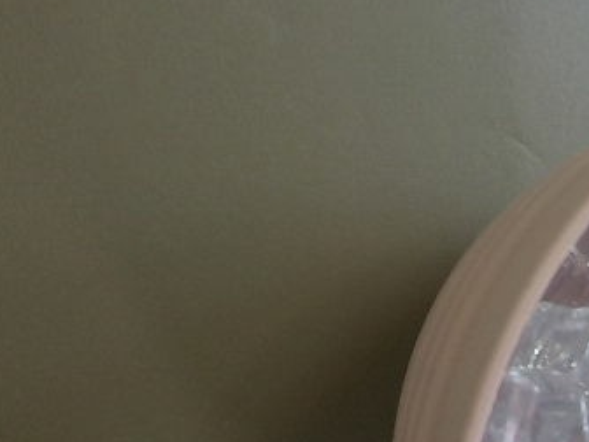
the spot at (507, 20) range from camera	0.245 meters.
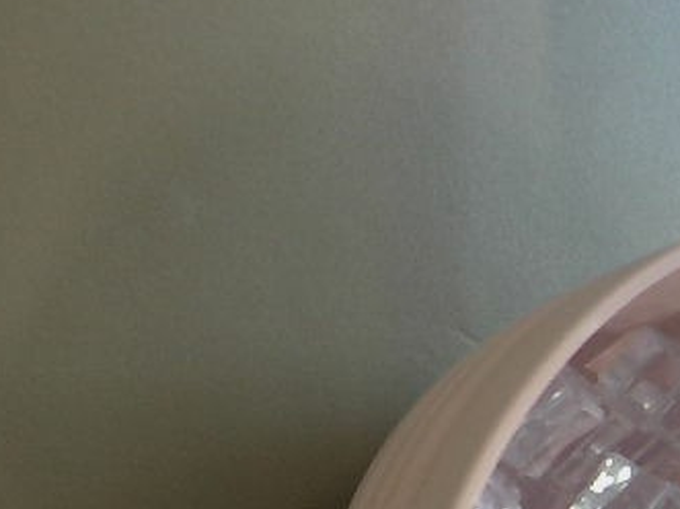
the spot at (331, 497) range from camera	0.246 meters.
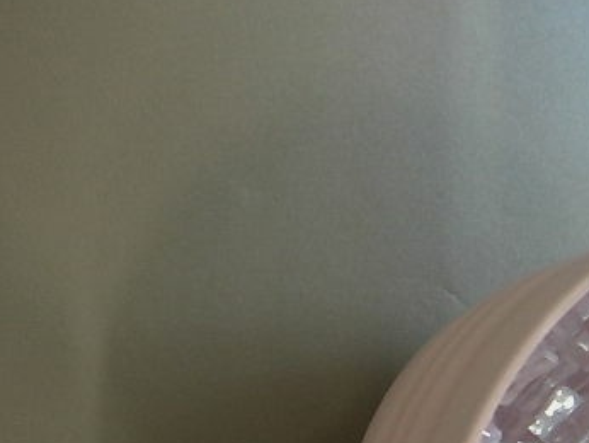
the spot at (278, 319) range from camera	0.264 meters.
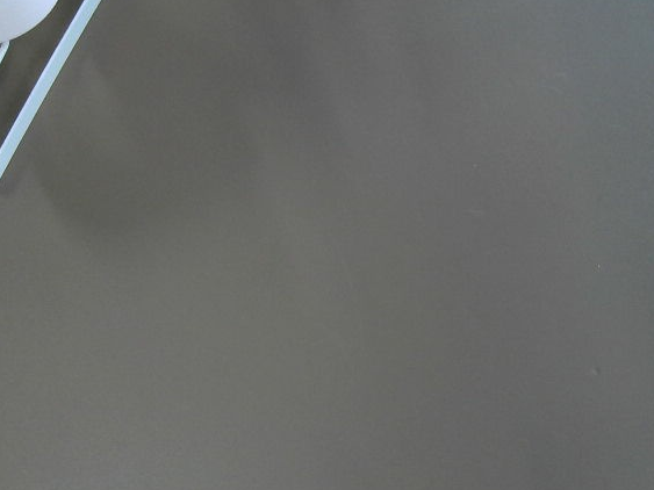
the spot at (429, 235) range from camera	0.335 meters.
